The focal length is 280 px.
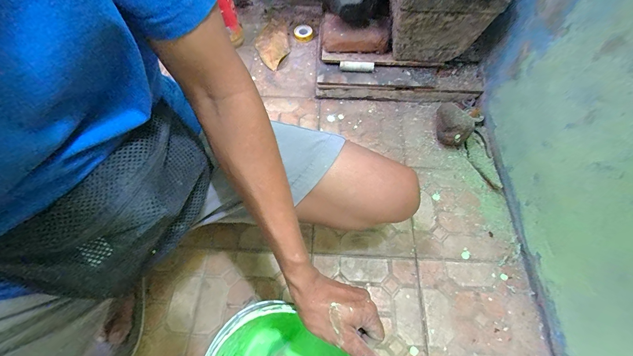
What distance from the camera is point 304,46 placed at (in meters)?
0.834

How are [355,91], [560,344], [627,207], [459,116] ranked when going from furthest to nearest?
[355,91]
[459,116]
[560,344]
[627,207]

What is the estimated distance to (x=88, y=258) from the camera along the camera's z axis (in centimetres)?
24.0

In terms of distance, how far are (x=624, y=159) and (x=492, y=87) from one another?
1.121ft

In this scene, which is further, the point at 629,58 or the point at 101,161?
the point at 629,58

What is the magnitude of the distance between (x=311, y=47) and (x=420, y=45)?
1.062 ft

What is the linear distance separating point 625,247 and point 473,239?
0.213 metres

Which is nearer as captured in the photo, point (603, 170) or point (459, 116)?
point (603, 170)

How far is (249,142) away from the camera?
0.845ft

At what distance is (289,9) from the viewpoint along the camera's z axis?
90.3cm

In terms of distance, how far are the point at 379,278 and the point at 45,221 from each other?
0.471 metres

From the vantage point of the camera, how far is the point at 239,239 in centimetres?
55.0

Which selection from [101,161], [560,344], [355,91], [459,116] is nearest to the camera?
[101,161]

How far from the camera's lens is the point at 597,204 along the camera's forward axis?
15.25 inches

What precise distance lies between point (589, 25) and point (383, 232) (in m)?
0.474

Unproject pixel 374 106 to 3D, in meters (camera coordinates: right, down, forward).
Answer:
(0.149, -0.183, 0.710)

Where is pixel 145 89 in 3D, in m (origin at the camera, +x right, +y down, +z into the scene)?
(-0.139, -0.072, 0.227)

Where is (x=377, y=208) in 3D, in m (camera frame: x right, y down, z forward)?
(0.083, 0.042, 0.382)

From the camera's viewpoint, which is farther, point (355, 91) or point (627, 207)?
point (355, 91)

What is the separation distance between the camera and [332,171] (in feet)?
1.208

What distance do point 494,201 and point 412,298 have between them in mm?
275

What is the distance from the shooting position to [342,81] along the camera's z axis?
2.259 feet

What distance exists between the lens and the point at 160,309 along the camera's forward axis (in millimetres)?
494
